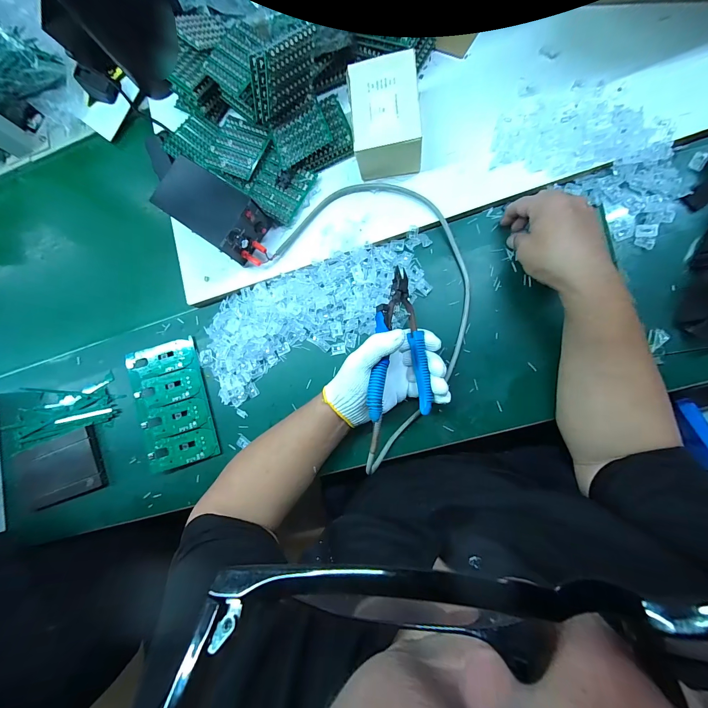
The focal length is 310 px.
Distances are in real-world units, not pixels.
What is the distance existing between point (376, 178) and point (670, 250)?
38.8cm

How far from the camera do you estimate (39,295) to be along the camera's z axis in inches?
30.78

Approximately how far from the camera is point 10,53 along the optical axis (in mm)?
524

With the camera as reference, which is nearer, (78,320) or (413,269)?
(413,269)

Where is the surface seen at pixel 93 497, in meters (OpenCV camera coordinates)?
(-0.410, 0.226, 0.489)

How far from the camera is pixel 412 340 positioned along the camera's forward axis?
39.3 centimetres

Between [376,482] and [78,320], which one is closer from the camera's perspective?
[376,482]

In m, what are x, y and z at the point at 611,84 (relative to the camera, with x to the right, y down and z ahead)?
(0.334, -0.350, 0.404)

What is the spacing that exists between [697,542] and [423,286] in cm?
35.0

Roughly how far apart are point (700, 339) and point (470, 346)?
25.9cm

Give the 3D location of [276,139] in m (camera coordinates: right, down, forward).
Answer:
(-0.114, -0.316, 0.460)

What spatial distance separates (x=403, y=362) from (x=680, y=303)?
0.342 m

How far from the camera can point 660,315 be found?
388mm

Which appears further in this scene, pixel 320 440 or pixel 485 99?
pixel 485 99

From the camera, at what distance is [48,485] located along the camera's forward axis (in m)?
0.493

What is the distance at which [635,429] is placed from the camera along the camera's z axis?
32.7 centimetres

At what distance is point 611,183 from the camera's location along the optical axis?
15.81 inches

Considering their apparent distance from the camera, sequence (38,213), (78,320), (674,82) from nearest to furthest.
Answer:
1. (674,82)
2. (38,213)
3. (78,320)

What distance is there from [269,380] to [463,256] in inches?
13.05

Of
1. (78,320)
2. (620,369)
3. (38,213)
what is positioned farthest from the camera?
(78,320)

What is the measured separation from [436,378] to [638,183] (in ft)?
1.177

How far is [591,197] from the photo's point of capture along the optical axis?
40.6 centimetres

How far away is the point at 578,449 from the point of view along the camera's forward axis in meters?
0.368
